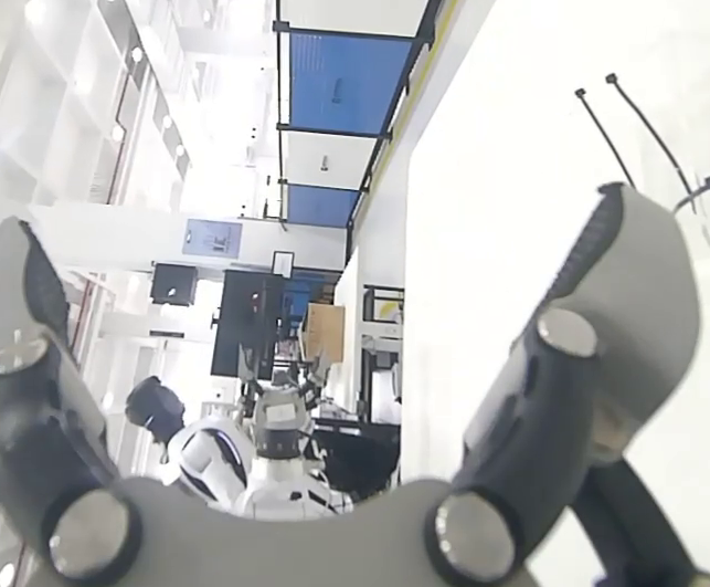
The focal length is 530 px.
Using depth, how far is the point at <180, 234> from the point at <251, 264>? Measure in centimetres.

100.2 cm.

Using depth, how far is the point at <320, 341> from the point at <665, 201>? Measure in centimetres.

184.5 cm.

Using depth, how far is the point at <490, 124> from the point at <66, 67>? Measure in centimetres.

809.5 cm.

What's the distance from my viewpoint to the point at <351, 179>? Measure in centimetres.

488.4 cm.

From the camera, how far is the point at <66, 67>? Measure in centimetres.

651.5 cm.

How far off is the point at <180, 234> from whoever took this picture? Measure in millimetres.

5990 mm.

